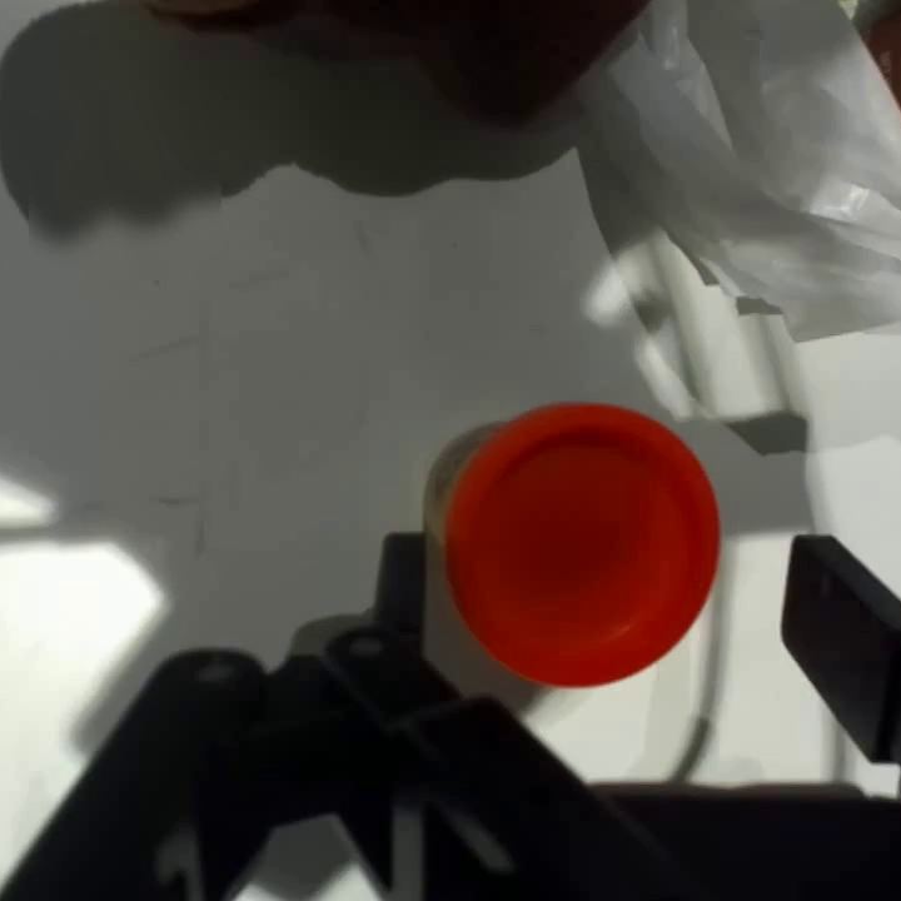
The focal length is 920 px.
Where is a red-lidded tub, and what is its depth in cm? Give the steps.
Location: (585, 543)
Edge pixels: (568, 403), (579, 687)
Apparent span = √((579 − 568)² + (687 − 403)²) = 284 px
True span ≈ 5.1 cm
Depth = focal length × true span ÷ apparent span = 920 × 5.1 ÷ 284 = 16.5 cm
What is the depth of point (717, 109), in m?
0.180
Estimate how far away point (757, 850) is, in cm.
8.8
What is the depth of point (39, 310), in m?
0.188
